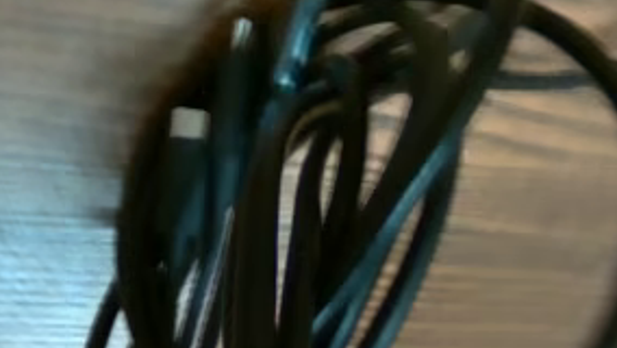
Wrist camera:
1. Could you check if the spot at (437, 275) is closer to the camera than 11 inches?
yes
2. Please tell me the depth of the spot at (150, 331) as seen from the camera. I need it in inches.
6.3 inches
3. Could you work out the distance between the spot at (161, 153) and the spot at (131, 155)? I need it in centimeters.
0.9 centimeters
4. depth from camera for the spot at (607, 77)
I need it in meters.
0.192 meters
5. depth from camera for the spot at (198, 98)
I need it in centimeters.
17.2 centimeters
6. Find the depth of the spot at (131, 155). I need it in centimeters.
17.5 centimeters
